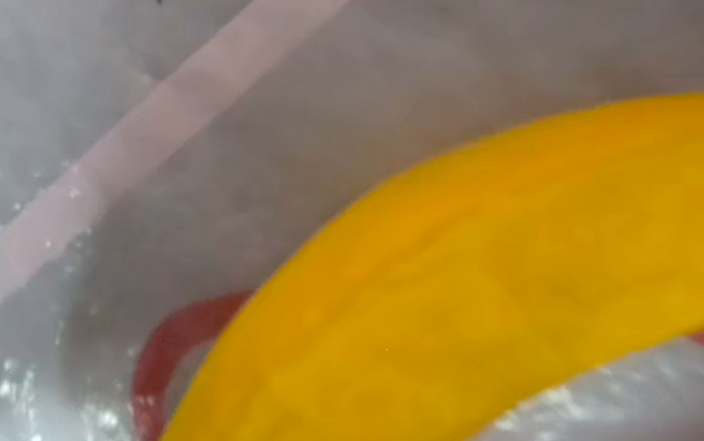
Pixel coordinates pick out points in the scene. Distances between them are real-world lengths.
Euclidean point (x=122, y=25)–point (x=144, y=291): 43 mm
camera-to-point (x=638, y=244) distance: 80 mm
est. distance point (x=568, y=361) to point (x=661, y=74): 42 mm
point (x=661, y=74) distance from viewpoint: 99 mm
depth reading for point (x=6, y=38): 91 mm
viewer distance to point (x=144, y=291): 103 mm
closer: point (x=48, y=264) or point (x=568, y=361): point (x=568, y=361)
